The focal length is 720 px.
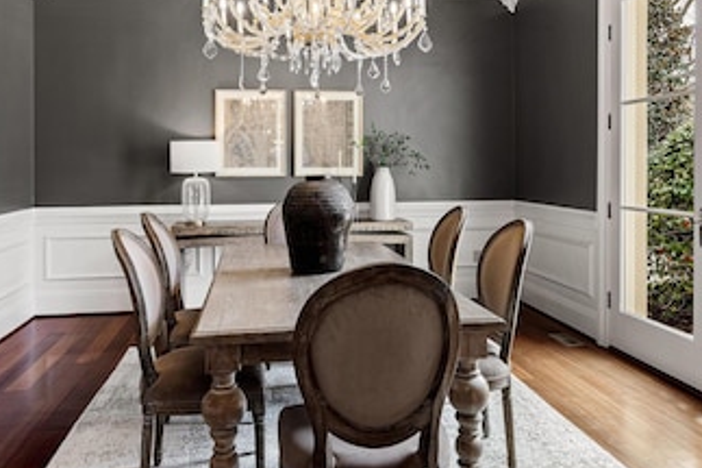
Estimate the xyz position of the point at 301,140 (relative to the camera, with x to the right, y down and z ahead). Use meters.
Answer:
(-0.41, -0.78, 5.82)

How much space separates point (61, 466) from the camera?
2.97 m

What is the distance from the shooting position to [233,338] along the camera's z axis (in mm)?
2072

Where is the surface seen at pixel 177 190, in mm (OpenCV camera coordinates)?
(-1406, -365, 5783)

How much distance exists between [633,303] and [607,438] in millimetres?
1438

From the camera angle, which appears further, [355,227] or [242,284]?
[355,227]

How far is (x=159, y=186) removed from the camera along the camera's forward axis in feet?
19.0

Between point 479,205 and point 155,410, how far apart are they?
4104 mm

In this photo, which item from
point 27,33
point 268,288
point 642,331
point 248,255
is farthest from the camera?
point 27,33

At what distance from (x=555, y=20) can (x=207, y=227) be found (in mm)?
3039

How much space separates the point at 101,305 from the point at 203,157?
1.47 m

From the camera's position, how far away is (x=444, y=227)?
3.62 meters

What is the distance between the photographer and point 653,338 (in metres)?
4.19

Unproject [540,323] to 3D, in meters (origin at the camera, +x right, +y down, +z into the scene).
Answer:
(1.40, 0.64, 5.38)

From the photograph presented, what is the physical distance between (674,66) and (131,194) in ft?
13.4

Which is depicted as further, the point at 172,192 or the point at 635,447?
the point at 172,192

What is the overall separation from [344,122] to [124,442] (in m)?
3.36

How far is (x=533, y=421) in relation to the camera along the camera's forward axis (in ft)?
11.2

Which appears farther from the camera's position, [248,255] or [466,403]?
[248,255]

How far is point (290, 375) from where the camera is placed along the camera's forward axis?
418cm

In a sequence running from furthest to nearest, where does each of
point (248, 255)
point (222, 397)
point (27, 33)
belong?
point (27, 33) → point (248, 255) → point (222, 397)

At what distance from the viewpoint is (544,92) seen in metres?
5.54

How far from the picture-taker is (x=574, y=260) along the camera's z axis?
5.11 metres
